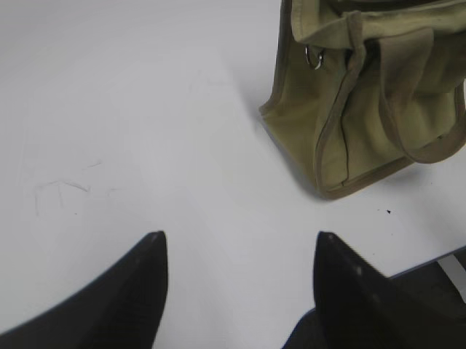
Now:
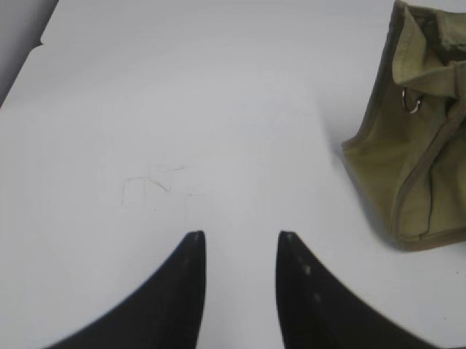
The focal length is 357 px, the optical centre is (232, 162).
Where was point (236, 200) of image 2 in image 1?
[164, 185]
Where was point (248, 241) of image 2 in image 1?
[184, 224]
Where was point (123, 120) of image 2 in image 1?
[19, 121]
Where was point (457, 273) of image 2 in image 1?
[378, 210]
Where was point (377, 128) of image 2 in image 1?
[288, 88]
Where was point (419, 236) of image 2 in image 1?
[341, 184]
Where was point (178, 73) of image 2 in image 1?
[75, 58]
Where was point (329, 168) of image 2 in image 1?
[251, 134]
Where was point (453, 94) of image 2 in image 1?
[349, 46]
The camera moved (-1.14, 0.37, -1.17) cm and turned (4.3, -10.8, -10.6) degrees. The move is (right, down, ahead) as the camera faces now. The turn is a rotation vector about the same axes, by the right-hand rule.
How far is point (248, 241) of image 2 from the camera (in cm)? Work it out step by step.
In image 1: (184, 224)
Lens distortion: small
Corrected for the turn = (184, 224) rotated by (-4.3, 10.8, 10.6) degrees = (238, 247)
Disparity in x = 238 − 248 = -10 px
Pixels from centre = 238 − 232 = 6 px
Depth = (focal length × move right − pixels from centre × move ahead) ÷ disparity = (357 × (-1.14) − 6 × (-1.17)) ÷ (-10) = (-406.98 − (-7.02)) ÷ (-10) = -399.96 ÷ (-10) = 40.0 cm
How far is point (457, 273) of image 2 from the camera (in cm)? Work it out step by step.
In image 1: (378, 210)
Lens distortion: small
Corrected for the turn = (378, 210) rotated by (-4.3, 10.8, 10.6) degrees = (451, 280)
Disparity in y = 280 − 273 = 7 px, too small to triangulate
Depth by eye ≈ 36.1 cm
